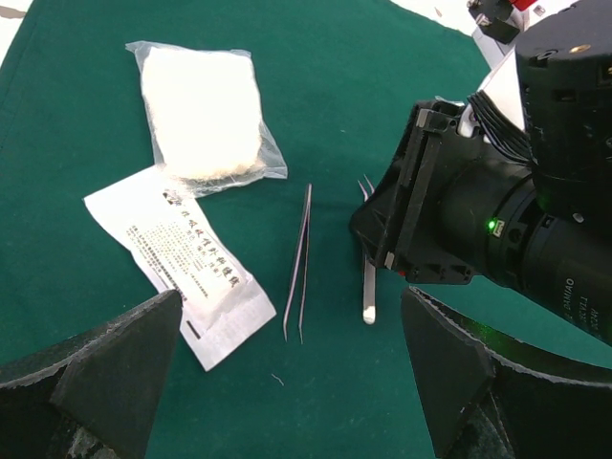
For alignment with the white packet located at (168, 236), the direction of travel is left.
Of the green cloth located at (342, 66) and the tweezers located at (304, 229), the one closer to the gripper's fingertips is the tweezers.
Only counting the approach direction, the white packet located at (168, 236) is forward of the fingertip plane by 2.9 in.
